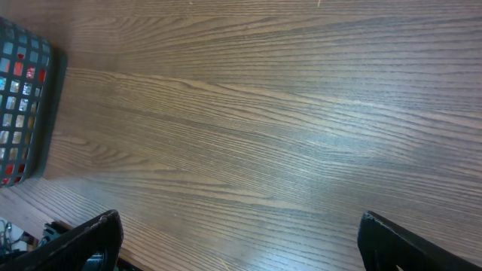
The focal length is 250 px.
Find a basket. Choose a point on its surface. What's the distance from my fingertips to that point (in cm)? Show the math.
Where the fingertips would meet: at (238, 224), depth ≈ 9.5 cm
Basket: at (32, 60), depth ≈ 52.4 cm
Forward = object depth - fingertip depth = 52.4 - 9.5 = 42.9 cm
Right of the fingertips ≈ -44.6 cm
Down from the fingertips ≈ -19.5 cm
Total distance = sqrt(forward^2 + right^2 + down^2) = sqrt(42.9^2 + (-44.6)^2 + (-19.5)^2) = 64.9 cm
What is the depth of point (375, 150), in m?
0.325
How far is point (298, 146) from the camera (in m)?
0.365
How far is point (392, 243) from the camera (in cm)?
7.4
